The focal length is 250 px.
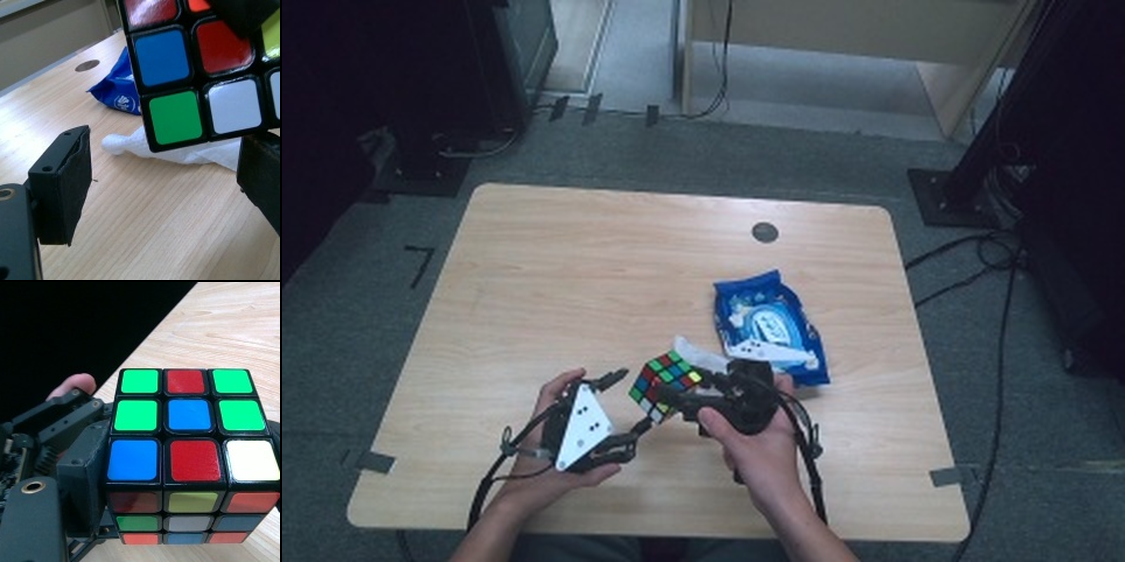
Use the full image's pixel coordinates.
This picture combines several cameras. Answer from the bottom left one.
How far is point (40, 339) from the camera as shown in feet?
3.054

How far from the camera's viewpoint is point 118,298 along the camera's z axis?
3.382ft

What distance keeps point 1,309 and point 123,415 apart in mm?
946

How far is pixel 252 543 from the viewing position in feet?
0.573

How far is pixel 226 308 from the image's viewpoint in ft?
1.292

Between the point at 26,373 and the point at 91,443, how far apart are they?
37.79 inches

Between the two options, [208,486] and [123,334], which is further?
[123,334]

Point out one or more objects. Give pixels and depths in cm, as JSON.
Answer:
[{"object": "cube", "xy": [193, 435], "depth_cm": 8.8}]

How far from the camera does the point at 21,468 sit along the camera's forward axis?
16.1 cm

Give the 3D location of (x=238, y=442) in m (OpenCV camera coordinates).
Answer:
(0.034, 0.007, 0.085)

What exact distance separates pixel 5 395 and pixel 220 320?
0.811 metres

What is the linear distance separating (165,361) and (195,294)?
19.7 cm

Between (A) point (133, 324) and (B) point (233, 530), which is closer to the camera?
(B) point (233, 530)

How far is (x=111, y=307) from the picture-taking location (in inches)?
40.36

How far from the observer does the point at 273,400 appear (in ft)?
0.775

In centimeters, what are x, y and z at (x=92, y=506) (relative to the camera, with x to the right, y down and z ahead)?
(-1.3, 2.4, 7.3)

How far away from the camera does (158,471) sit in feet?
0.262

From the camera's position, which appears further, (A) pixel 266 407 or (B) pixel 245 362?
(B) pixel 245 362
